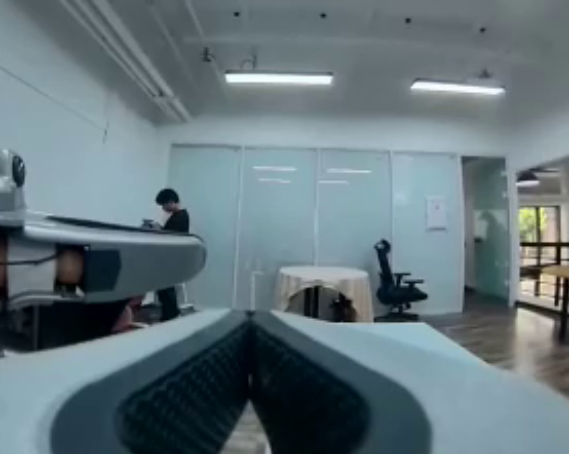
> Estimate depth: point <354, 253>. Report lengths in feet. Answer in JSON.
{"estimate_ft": 14.1}
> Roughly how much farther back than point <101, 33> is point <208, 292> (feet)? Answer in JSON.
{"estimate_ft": 7.4}
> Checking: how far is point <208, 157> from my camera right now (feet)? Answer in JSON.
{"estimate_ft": 13.8}
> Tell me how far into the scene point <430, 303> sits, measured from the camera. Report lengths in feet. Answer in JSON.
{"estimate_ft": 14.3}
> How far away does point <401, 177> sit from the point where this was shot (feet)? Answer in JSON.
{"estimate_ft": 14.2}
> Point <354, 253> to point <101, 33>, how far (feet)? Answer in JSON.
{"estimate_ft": 12.8}
